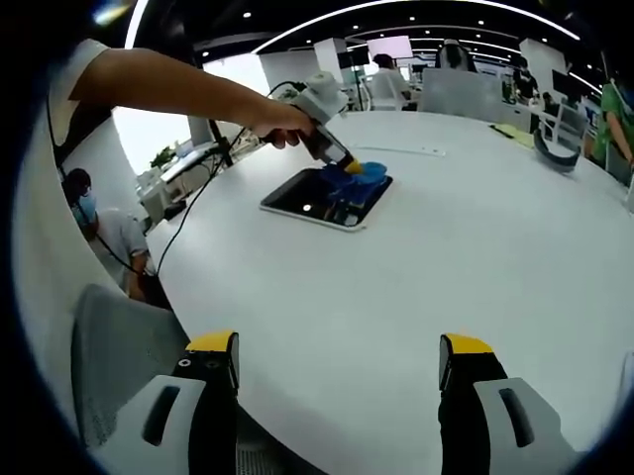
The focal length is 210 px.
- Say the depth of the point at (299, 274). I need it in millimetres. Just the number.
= 253
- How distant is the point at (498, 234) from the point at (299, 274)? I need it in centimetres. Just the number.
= 27.7
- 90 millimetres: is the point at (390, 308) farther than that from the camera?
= yes
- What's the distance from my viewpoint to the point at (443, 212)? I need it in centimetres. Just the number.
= 27.4
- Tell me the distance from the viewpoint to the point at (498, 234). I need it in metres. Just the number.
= 0.217
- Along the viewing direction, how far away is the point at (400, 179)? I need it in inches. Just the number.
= 14.3
